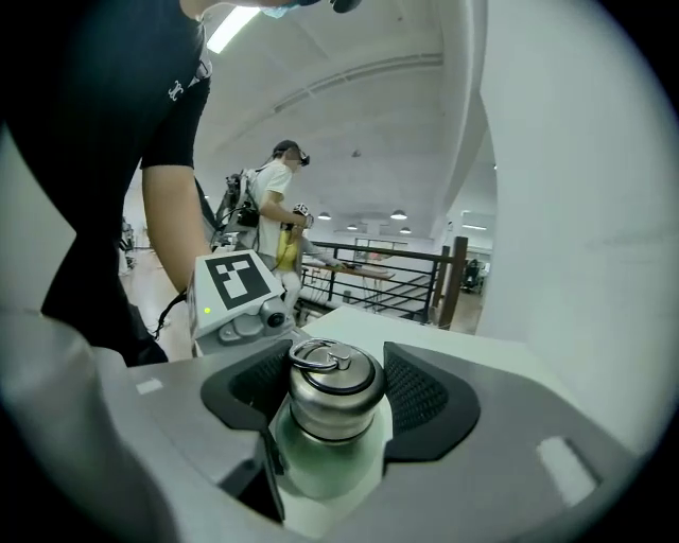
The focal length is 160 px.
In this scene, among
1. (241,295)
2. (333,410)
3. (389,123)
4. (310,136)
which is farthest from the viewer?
(310,136)

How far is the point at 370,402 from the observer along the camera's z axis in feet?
0.205

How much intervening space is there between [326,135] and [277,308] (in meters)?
4.010

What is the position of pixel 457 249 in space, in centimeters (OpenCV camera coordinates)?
(132.5, -20.7, 157.3)

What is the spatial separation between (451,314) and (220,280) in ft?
7.115

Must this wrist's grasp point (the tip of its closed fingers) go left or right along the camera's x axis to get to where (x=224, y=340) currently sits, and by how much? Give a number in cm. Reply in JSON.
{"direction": "left", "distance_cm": 8.8}

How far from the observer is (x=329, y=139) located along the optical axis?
300.5 cm

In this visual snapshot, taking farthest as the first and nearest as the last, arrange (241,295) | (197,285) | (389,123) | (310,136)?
1. (310,136)
2. (389,123)
3. (241,295)
4. (197,285)

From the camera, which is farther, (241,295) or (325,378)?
(241,295)

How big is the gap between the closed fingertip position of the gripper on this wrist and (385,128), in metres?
3.710

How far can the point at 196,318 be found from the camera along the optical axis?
0.308ft

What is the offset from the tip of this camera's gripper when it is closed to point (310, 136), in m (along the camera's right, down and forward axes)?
(-0.665, -2.977, 2.826)

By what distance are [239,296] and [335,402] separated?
11.5 cm

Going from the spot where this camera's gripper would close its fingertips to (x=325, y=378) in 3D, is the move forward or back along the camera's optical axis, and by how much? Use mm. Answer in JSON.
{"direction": "back", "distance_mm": 38}

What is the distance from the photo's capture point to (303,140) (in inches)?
121.85

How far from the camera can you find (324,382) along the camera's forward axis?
6.6 cm

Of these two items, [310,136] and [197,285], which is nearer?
[197,285]

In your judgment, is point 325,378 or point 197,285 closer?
point 325,378

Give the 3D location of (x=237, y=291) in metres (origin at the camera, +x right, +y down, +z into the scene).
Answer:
(-0.092, 0.021, 0.127)

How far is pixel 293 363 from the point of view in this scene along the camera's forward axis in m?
0.076

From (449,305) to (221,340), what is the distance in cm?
212.2

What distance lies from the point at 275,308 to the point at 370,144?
4.061 meters

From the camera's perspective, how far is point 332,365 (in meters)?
0.074

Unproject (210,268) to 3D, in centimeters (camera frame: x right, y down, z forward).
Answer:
(-11.4, 0.1, 11.8)

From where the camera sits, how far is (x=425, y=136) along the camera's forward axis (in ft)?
7.800

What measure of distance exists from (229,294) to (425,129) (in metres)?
3.747

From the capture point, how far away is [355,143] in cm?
305.3
